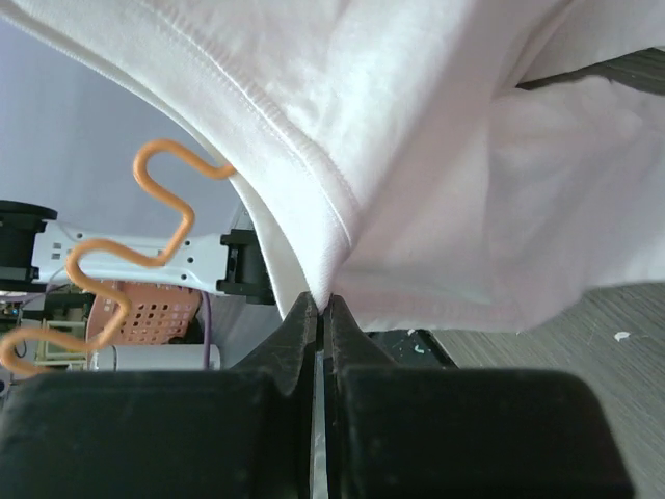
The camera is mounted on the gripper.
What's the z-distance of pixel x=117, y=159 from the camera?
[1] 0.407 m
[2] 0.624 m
2
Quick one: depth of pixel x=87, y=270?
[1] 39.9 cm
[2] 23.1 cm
1
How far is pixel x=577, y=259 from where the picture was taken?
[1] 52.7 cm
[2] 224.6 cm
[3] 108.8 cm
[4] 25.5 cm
4
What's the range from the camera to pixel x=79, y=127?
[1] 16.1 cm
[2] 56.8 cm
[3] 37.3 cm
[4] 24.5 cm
2
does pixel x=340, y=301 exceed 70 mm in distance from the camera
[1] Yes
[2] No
1
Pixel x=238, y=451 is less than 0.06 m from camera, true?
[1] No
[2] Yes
2
